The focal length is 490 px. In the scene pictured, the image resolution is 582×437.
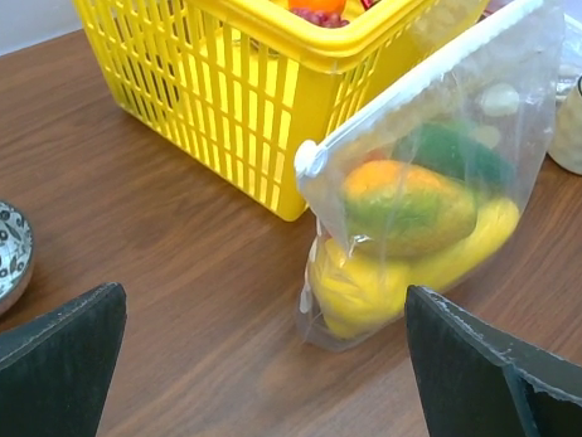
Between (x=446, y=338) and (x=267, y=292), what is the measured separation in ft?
1.110

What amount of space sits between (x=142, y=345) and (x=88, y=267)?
0.303 feet

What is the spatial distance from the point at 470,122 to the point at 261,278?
0.226 meters

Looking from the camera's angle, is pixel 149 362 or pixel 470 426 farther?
pixel 149 362

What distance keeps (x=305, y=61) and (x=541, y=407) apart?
246 mm

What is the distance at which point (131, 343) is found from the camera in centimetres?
40.4

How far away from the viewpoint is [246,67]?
340 millimetres

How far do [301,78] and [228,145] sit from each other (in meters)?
0.149

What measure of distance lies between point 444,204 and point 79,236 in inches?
12.96

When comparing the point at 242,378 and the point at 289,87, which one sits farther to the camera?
the point at 242,378

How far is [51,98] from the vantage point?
0.558 m

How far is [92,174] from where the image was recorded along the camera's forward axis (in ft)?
1.643

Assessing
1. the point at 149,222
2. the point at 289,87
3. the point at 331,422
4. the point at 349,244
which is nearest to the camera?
the point at 349,244

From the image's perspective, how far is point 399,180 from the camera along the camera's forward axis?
291mm

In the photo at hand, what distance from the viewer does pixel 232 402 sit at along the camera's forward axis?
1.262ft

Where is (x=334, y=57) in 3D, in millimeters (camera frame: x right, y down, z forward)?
(24, -90, 273)

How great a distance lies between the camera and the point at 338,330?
0.374 metres

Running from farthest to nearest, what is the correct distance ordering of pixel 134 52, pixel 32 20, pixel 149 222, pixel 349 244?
pixel 32 20
pixel 149 222
pixel 134 52
pixel 349 244

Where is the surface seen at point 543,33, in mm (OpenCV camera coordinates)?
(181, -133, 348)

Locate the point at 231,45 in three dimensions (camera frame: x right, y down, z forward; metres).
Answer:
(-0.041, -0.118, 0.334)

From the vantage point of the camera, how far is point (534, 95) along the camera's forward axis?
14.33 inches

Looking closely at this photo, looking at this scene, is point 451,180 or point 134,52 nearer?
point 451,180

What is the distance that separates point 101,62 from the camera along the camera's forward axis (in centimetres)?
48.8
